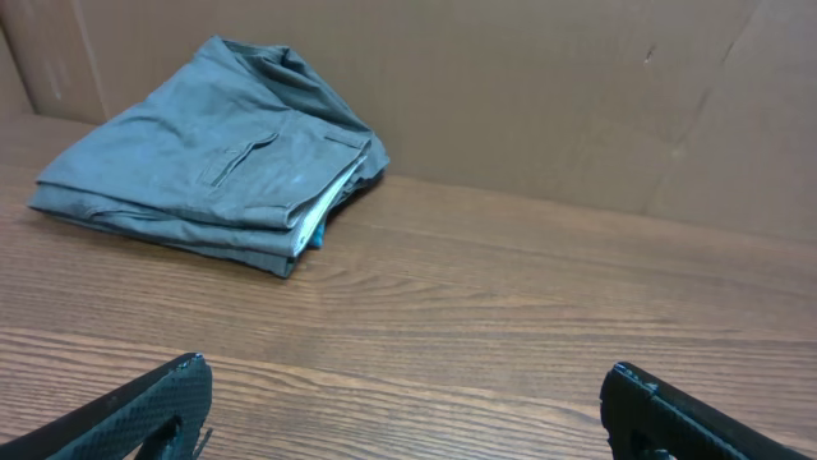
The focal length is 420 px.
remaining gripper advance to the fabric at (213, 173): 31.3 cm
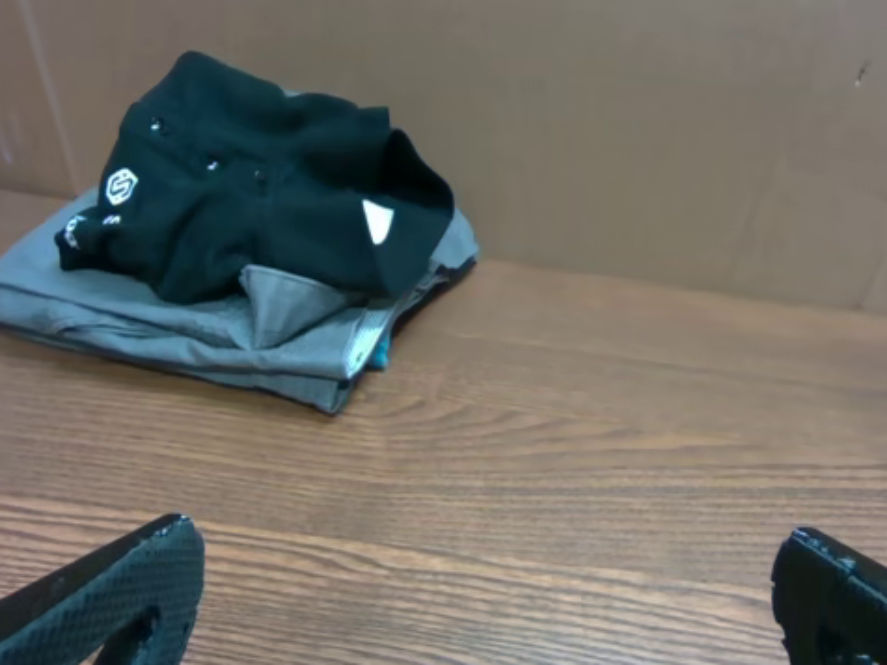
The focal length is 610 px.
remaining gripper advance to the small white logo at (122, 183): 31.9 cm
